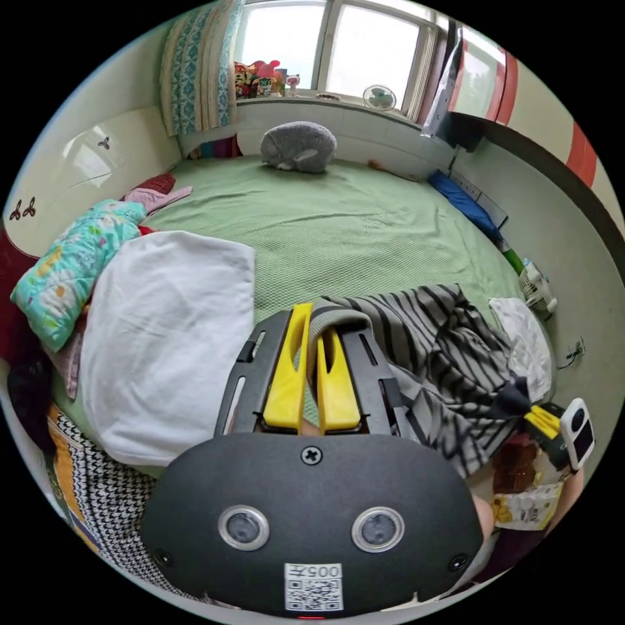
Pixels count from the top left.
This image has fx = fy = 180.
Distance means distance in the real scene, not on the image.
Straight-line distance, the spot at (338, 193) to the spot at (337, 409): 902 mm.
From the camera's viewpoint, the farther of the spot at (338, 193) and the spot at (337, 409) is the spot at (338, 193).
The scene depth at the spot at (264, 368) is 80 mm.
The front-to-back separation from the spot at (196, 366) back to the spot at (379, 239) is 326 mm.
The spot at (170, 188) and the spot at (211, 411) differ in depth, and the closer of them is the spot at (211, 411).
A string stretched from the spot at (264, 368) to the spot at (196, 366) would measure 196 mm.
